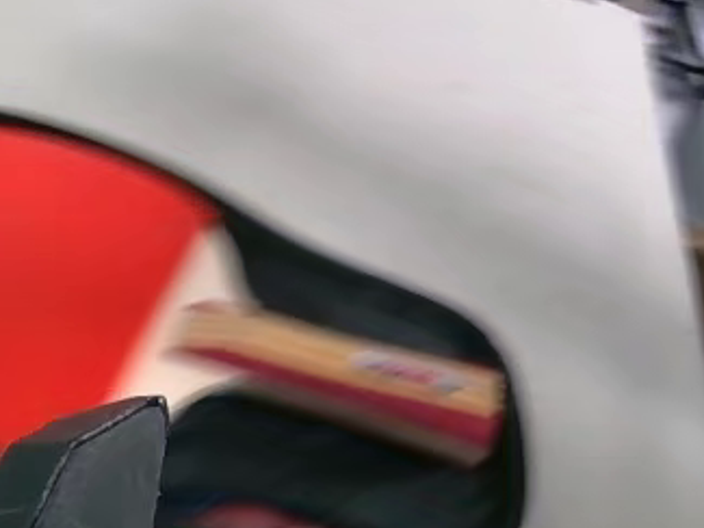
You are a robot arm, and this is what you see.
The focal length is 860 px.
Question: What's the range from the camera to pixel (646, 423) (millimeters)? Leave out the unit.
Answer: 291

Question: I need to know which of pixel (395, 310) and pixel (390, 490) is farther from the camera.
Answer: pixel (395, 310)

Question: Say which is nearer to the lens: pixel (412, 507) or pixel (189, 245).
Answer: pixel (412, 507)

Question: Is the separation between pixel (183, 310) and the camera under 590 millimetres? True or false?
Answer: True

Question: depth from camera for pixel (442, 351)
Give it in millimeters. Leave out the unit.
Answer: 280

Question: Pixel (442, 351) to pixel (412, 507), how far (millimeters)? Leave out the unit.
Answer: 65

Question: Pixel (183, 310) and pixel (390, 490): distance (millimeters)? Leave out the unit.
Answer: 84

